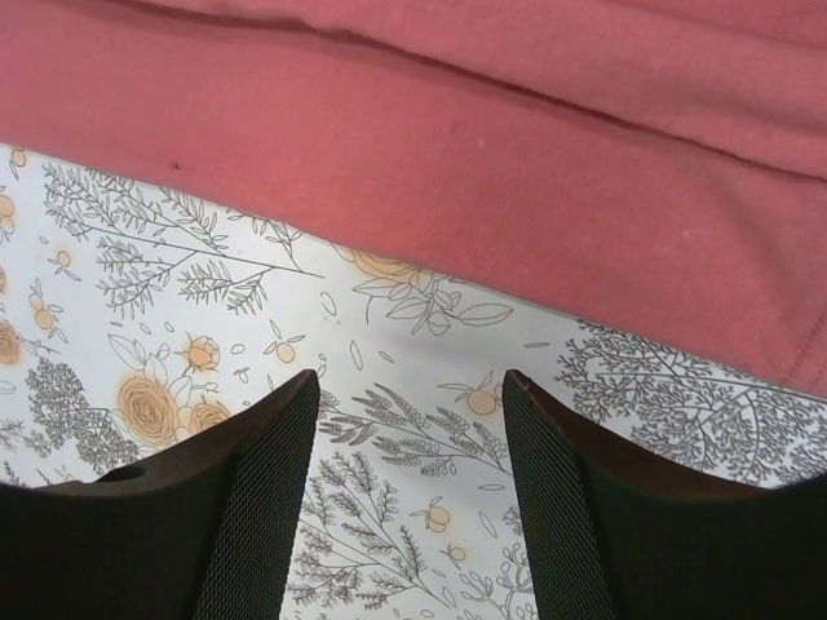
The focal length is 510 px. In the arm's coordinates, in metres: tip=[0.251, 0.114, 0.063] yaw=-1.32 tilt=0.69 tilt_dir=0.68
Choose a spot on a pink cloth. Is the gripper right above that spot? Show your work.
Pink cloth: at (467, 149)
Going straight down, the gripper lands at: (455, 332)
Offset right in the picture ~ 0.004 m
Offset up in the picture ~ 0.067 m
Picture right, in the arm's axes = (cos(yaw), sin(yaw)) = (cos(-1.32), sin(-1.32)) = (0.248, -0.969)
Picture up, in the arm's axes = (-sin(yaw), cos(yaw)) = (0.969, 0.248)
Move = offset right * picture right + offset up * picture up = 0.004 * (0.248, -0.969) + 0.067 * (0.969, 0.248) = (0.066, 0.013) m
New position = tip + move = (0.251, 0.114) + (0.066, 0.013) = (0.317, 0.127) m
Distance to move = sqrt(0.066**2 + 0.013**2) = 0.067 m
Lined up (within 0.02 m)? 0.067 >= 0.02, so no
